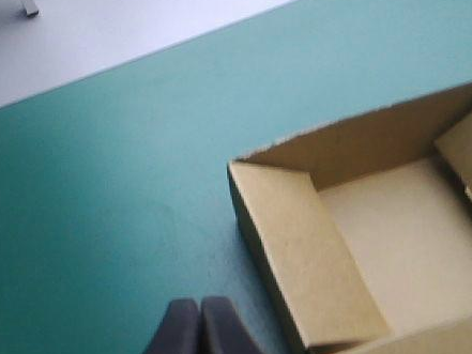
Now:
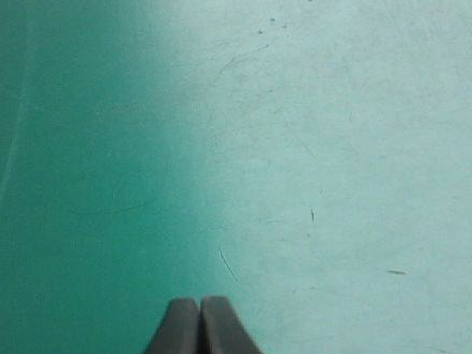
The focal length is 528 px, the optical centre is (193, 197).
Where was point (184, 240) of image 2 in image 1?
out of view
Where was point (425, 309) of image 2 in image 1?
out of view
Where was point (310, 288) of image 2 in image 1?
out of view
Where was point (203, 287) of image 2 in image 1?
out of view
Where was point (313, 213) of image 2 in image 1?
out of view
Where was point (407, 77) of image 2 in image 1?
out of view
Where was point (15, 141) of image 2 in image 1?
out of view
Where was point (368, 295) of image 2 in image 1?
out of view
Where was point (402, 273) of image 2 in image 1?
out of view
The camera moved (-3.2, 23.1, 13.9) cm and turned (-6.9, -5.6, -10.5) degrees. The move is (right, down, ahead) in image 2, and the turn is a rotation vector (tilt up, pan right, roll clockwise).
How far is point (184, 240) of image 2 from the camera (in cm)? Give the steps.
Same point in image 1: out of view, so can't triangulate
Depth by eye ~ 30.1 cm
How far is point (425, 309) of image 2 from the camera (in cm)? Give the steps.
Same point in image 1: out of view, so can't triangulate
Depth by eye ~ 27.4 cm
